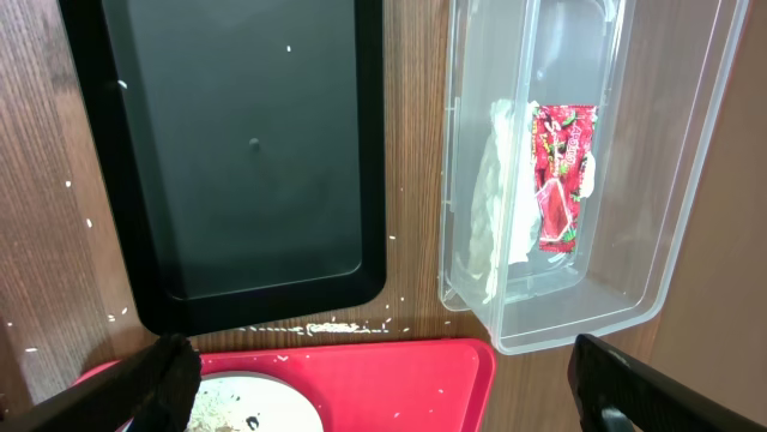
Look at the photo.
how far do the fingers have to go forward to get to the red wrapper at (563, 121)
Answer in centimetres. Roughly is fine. 27
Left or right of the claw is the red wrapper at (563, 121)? right
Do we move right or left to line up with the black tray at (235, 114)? left
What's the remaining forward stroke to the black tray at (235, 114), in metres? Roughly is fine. 0.22
